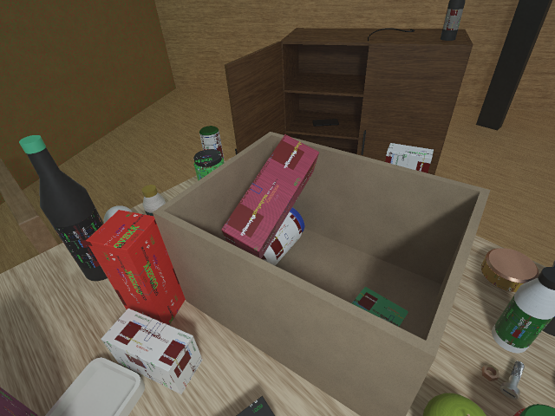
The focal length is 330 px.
lens-to-card at (380, 307) distance - 23.2 in
the box at (270, 197) or the point at (226, 72) farther away - The point at (226, 72)
the bottle at (66, 207) distance from viewpoint - 22.2 in
depth to the can at (508, 269) - 23.7 in
lens-to-point at (90, 339) distance - 22.6 in
3D dist the card at (380, 307) to the can at (508, 269) - 9.7 in
nearer item, the point at (140, 162) vs the point at (210, 294) - The point at (210, 294)
